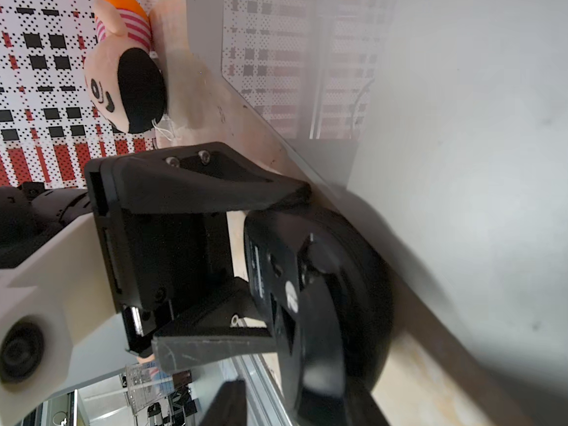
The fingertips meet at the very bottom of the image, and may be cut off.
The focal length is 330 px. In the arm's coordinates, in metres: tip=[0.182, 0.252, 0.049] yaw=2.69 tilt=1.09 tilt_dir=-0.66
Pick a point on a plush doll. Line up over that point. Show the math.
Plush doll: at (125, 83)
Spot straight below the gripper: (329, 388)
Offset right in the picture ≈ -0.412 m
Offset up in the picture ≈ 0.109 m
Picture right, in the arm's axes = (cos(yaw), sin(yaw)) = (cos(2.69), sin(2.69)) = (-0.900, 0.436)
Picture up, in the arm's axes = (-sin(yaw), cos(yaw)) = (-0.436, -0.900)
Move = offset right × picture right + offset up × picture up = -0.412 × (-0.900, 0.436) + 0.109 × (-0.436, -0.900) = (0.323, -0.278) m
Target = tip + move = (0.182, 0.252) + (0.323, -0.278) = (0.505, -0.026) m
Distance to move = √(0.323² + (-0.278)²) = 0.426 m
Lined up before the move (within 0.02 m)? 0.426 ≥ 0.02, so no
